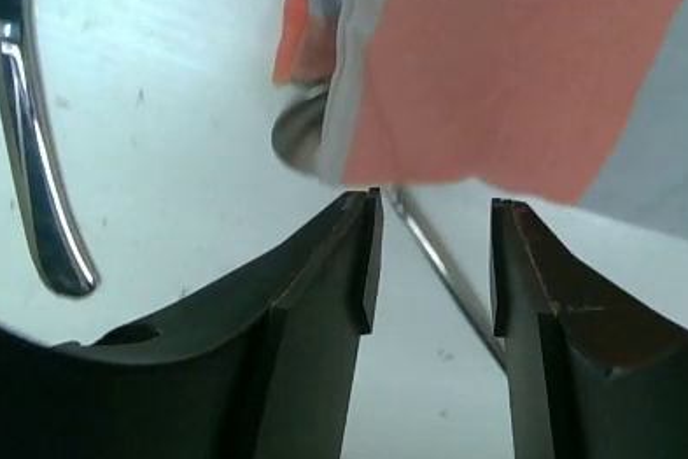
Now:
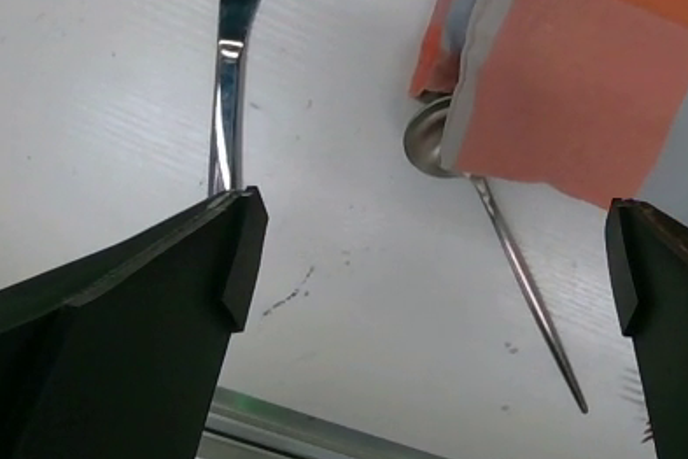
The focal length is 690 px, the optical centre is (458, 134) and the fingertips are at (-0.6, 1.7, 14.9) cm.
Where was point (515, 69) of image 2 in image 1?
[419, 37]
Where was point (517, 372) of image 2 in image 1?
[452, 378]
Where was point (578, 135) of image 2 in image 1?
[514, 117]
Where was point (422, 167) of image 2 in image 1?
[306, 170]
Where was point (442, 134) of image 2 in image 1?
[321, 135]
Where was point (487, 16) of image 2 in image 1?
out of view
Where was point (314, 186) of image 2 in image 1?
[168, 198]
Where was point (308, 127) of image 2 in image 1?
[145, 124]
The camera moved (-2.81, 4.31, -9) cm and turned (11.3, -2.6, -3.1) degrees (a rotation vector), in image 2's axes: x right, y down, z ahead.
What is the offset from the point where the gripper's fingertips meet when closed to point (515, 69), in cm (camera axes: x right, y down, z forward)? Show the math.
In image 1: (419, 37)
Lens distortion: small
Corrected for the turn = (419, 37) rotated by (-11.3, 2.6, 3.1) degrees = (452, 173)
Shift in y = 173 - 69 = 104 px
Pixels from centre = 173 - 134 = 39 px
Depth = (focal length * move down - pixels from centre * move ahead) / shift = (690 * 4.31 - 39 * (-9)) / 104 = (2973.9 - (-351)) / 104 = 3324.9 / 104 = 32.0 cm
Right of the camera = (x - centre x) * depth / focal length = (515 - 458) * 32.0 / 690 = 2.6 cm
Down from the camera = (y - centre y) * depth / focal length = (69 - 134) * 32.0 / 690 = -3.0 cm
Offset = (right, down, depth) - fingertips = (2.6, -3.0, 32.0) - (-0.6, 1.7, 14.9) = (3.2, -4.7, 17.1) cm
Would the fingertips close on that exact spot? no
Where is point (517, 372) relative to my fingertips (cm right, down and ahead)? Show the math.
In image 1: (452, 378)
Lens distortion: small
Corrected for the turn = (452, 378) rotated by (-11.3, 2.6, 3.1) degrees = (466, 545)
Shift in y = 545 - 372 = 173 px
Pixels from centre = 545 - 134 = 411 px
Depth = (focal length * move down - pixels from centre * move ahead) / shift = (690 * 4.31 - 411 * (-9)) / 173 = (2973.9 - (-3699)) / 173 = 6672.9 / 173 = 38.6 cm
Right of the camera = (x - centre x) * depth / focal length = (517 - 458) * 38.6 / 690 = 3.3 cm
Down from the camera = (y - centre y) * depth / focal length = (372 - 134) * 38.6 / 690 = 13.3 cm
Offset = (right, down, depth) - fingertips = (3.3, 13.3, 38.6) - (-0.6, 1.7, 14.9) = (3.9, 11.6, 23.7) cm
Would the fingertips close on that exact spot? no
